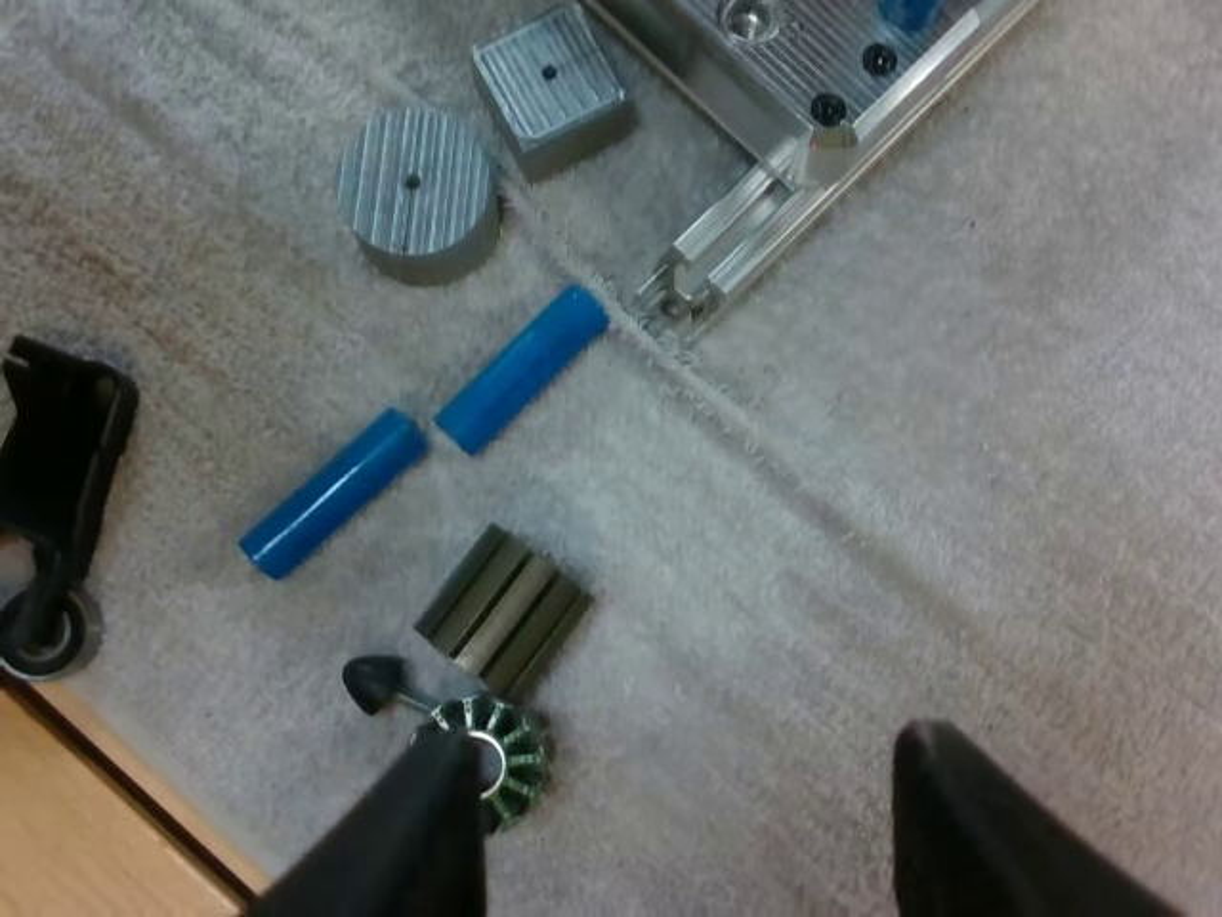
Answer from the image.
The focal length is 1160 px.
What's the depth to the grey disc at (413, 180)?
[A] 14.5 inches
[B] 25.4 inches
[A] 14.5 inches
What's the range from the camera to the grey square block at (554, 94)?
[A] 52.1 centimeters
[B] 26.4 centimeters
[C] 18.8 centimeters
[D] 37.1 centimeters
[D] 37.1 centimeters
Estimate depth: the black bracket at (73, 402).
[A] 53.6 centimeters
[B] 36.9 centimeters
[B] 36.9 centimeters
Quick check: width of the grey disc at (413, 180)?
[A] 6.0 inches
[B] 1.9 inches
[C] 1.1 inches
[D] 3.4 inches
[B] 1.9 inches
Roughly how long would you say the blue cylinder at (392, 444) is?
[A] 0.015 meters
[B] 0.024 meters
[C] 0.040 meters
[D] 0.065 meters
[D] 0.065 meters
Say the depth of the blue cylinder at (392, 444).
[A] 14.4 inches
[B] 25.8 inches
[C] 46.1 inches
[A] 14.4 inches
